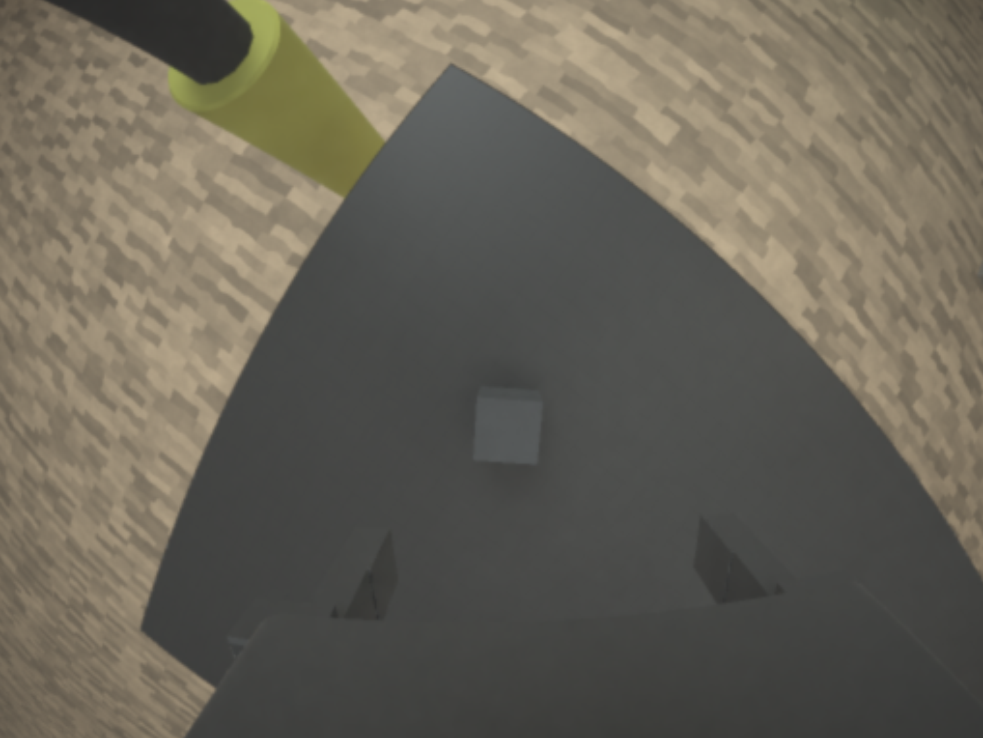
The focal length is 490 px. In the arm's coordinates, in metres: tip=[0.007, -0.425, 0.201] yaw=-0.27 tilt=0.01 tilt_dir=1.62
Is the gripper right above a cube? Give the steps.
Cube: pixel (506, 425)
Spot straight below the gripper: (532, 445)
Error right in the image ≈ -0.013 m
Error up in the image ≈ 0.011 m
Image right, in the arm's axes = (cos(yaw), sin(yaw)) = (cos(-0.27), sin(-0.27)) = (0.964, -0.267)
Image up, in the arm's axes = (-sin(yaw), cos(yaw)) = (0.267, 0.964)
Move = error right × image right + error up × image up = -0.013 × (0.964, -0.267) + 0.011 × (0.267, 0.964) = (-0.010, 0.014) m
Goal = tip + move = (0.007, -0.425) + (-0.010, 0.014) = (-0.003, -0.411) m
Length of the move = √((-0.010)² + 0.014²) = 0.017 m
Lined up (within 0.02 m)? 0.017 < 0.02, so yes
